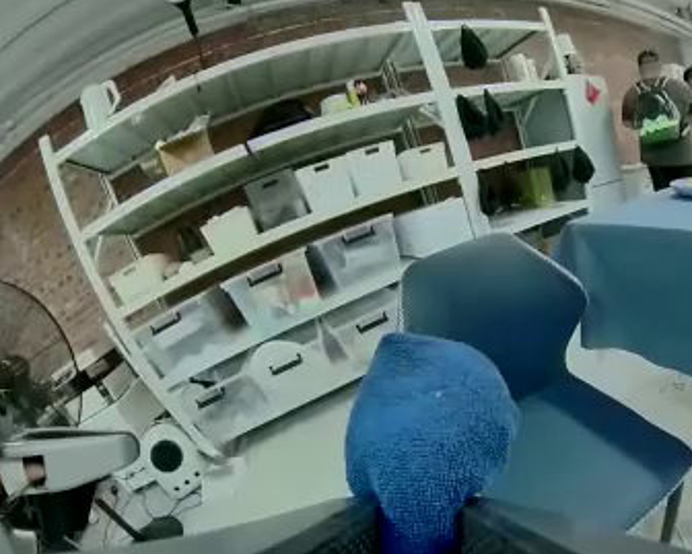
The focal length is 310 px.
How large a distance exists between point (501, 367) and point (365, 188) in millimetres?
1268

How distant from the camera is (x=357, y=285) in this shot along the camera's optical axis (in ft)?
5.70

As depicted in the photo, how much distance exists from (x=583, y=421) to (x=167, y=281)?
1761 mm

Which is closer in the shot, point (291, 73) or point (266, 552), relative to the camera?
point (266, 552)

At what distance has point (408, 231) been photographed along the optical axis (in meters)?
1.72

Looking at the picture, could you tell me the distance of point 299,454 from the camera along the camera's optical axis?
58.64 inches

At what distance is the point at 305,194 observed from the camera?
1628 mm

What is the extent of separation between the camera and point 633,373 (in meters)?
0.95

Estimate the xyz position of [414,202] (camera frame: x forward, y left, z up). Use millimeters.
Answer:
(2296, -493, 560)

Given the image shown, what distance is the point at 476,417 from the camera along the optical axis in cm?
9.5

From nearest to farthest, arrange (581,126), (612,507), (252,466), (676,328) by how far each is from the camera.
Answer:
(612,507) < (676,328) < (252,466) < (581,126)

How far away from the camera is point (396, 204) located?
2255mm

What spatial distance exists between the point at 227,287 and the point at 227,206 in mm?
822

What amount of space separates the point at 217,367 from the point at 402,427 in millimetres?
1886

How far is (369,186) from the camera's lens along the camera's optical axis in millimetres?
1658

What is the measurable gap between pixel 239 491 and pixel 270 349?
774mm

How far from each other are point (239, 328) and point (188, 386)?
1.570ft

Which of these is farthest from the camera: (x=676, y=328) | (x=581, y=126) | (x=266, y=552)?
(x=581, y=126)

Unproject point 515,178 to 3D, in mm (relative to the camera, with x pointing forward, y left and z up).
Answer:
(1659, -955, 619)

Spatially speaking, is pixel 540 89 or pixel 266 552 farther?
pixel 540 89

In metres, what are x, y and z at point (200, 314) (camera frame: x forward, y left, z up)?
(1.626, 0.771, -0.172)

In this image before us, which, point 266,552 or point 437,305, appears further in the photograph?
point 437,305

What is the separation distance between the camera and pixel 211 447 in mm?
1559
